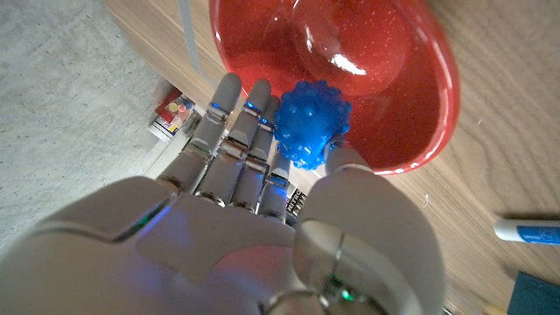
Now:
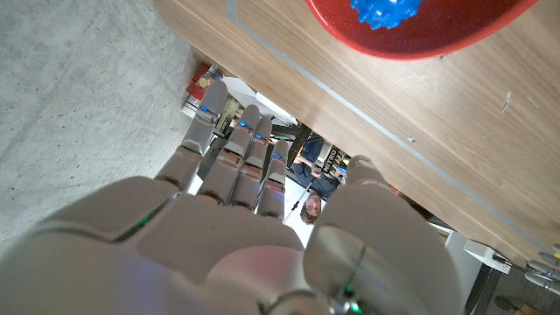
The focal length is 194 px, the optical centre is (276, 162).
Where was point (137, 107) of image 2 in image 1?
[92, 126]
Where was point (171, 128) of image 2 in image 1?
[135, 145]
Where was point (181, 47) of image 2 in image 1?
[153, 71]
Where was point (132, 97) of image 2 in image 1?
[86, 117]
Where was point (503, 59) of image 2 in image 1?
[417, 172]
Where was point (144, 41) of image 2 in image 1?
[107, 65]
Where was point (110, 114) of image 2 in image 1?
[54, 133]
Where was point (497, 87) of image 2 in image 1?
[417, 189]
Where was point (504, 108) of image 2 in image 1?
[425, 205]
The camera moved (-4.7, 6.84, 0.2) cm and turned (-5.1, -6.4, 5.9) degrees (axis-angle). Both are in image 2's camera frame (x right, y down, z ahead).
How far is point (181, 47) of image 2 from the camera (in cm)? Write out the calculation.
In image 1: (153, 71)
Lens distortion: small, but non-square pixels can throw off triangulation
Depth ≈ 71.8 cm
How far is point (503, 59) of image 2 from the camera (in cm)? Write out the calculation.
In image 1: (417, 172)
Lens distortion: small, but non-square pixels can throw off triangulation
Depth ≈ 19.1 cm
